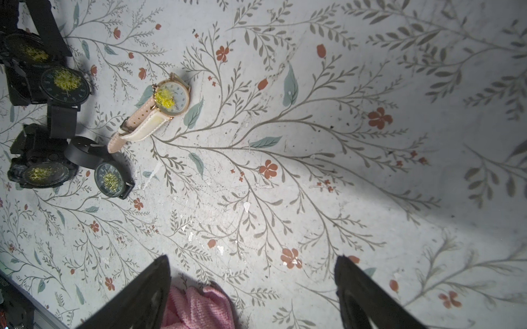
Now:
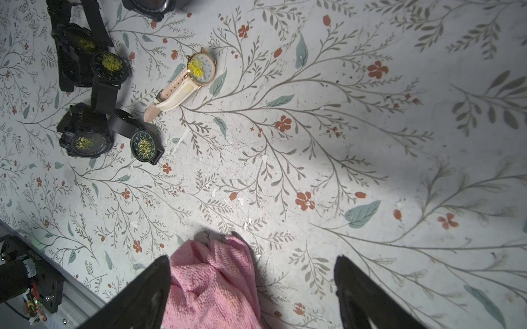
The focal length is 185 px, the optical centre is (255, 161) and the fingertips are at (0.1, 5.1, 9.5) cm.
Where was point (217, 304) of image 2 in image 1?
out of view
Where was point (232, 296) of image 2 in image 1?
out of view
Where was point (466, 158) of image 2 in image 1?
[476, 233]
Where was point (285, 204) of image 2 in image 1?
[269, 259]
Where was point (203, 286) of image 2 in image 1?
out of view
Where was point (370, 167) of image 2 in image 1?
[366, 230]
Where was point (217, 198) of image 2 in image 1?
[194, 244]
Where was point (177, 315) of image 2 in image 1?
out of view
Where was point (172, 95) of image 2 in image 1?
[138, 128]
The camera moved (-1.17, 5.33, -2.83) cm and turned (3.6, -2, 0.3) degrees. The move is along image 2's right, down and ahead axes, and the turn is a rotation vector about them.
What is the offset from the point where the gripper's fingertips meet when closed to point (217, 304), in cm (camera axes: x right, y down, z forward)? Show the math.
Match in image 1: out of view, so can't triangulate
Estimated depth ≈ 18.0 cm
Right of the camera ≈ -3.7 cm
Down from the camera ≈ 13.0 cm
From the fingertips = (right, down, depth) - fingertips = (-3.7, 13.0, 18.0) - (0.1, 5.1, 9.5) = (-3.8, 7.9, 8.5) cm
Between the fingers? no
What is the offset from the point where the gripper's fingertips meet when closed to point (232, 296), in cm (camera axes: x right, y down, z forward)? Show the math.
Match in image 1: out of view, so can't triangulate
Estimated depth ≈ 17.7 cm
Right of the camera ≈ -2.2 cm
Down from the camera ≈ 12.1 cm
From the fingertips = (right, down, depth) - fingertips = (-2.2, 12.1, 17.7) - (0.1, 5.1, 9.5) = (-2.3, 7.0, 8.2) cm
Between the fingers? no
